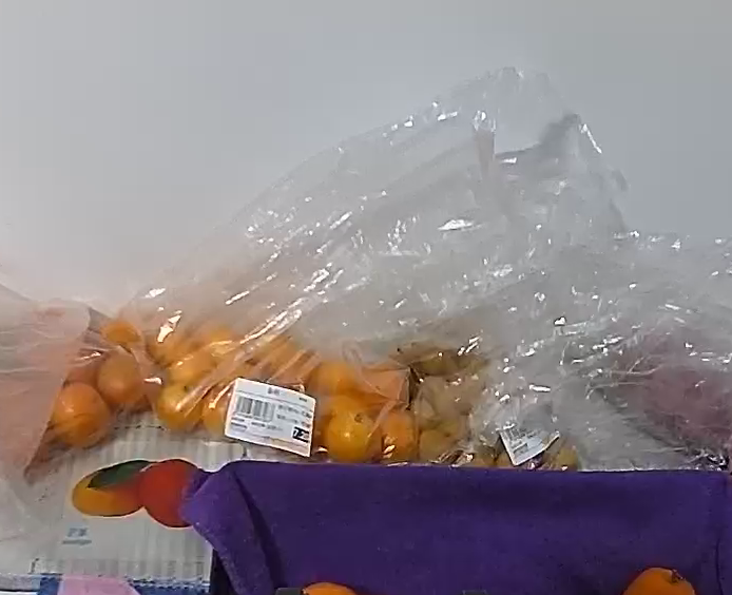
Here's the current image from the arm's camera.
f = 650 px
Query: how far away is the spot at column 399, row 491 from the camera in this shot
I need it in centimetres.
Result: 34.2
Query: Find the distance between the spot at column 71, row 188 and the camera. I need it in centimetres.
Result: 39.2
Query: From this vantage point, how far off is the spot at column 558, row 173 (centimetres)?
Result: 41.7
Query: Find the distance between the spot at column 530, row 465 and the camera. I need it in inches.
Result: 15.0
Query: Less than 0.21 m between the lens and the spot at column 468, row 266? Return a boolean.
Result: false
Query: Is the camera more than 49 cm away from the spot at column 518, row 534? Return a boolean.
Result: false
